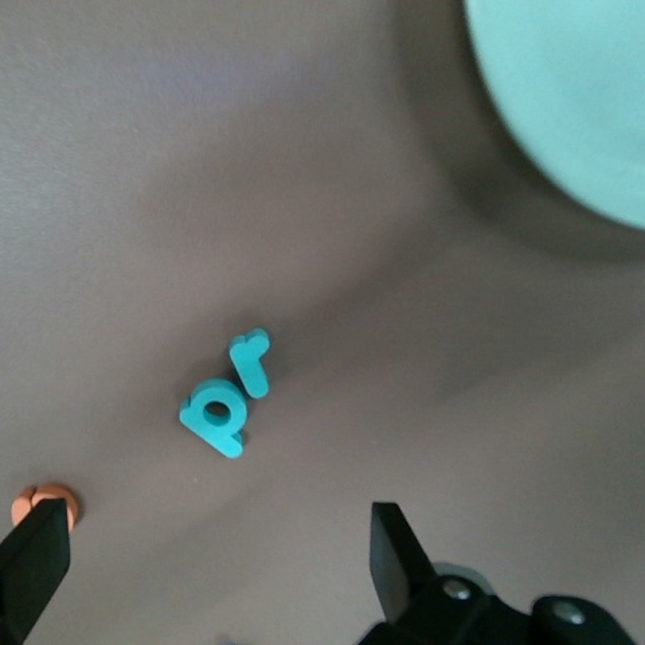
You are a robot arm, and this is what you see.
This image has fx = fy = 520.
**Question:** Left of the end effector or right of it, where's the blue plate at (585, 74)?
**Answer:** Right

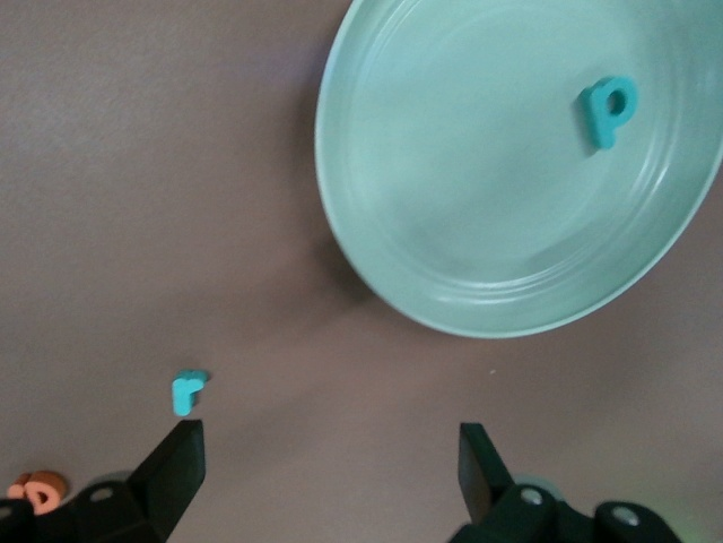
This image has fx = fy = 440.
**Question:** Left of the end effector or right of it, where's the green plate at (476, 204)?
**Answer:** Right

